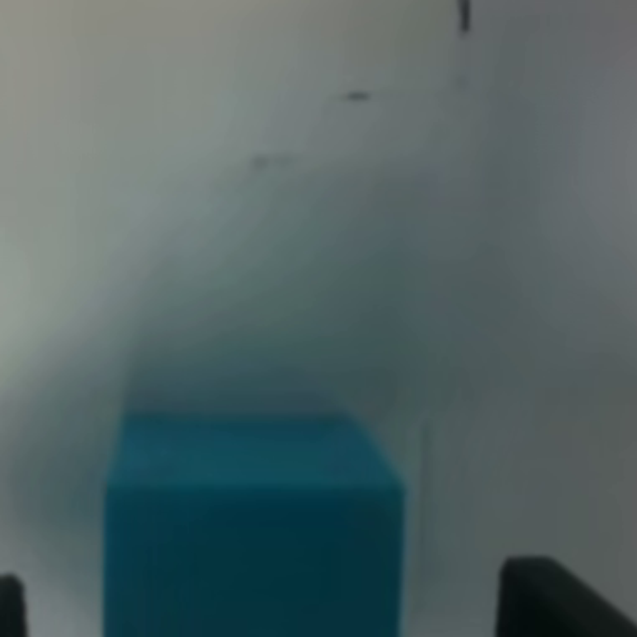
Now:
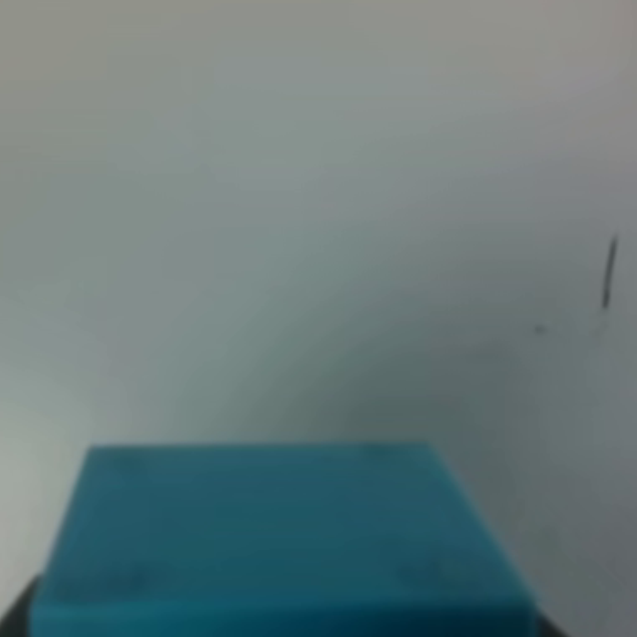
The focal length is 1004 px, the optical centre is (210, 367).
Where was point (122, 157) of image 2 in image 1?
out of view
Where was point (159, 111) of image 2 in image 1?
out of view
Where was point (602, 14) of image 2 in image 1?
out of view
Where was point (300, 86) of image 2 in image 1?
out of view
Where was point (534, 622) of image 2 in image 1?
on the gripper
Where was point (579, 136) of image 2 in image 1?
out of view
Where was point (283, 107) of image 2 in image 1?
out of view
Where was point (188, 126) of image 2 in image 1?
out of view
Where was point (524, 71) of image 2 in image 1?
out of view
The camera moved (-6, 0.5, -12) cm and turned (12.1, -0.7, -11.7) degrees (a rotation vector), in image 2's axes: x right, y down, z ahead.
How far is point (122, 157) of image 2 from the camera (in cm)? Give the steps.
Same point in image 1: out of view, so can't triangulate
Depth ≈ 28.0 cm
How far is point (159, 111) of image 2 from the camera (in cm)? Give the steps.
Same point in image 1: out of view, so can't triangulate
Depth ≈ 28.1 cm
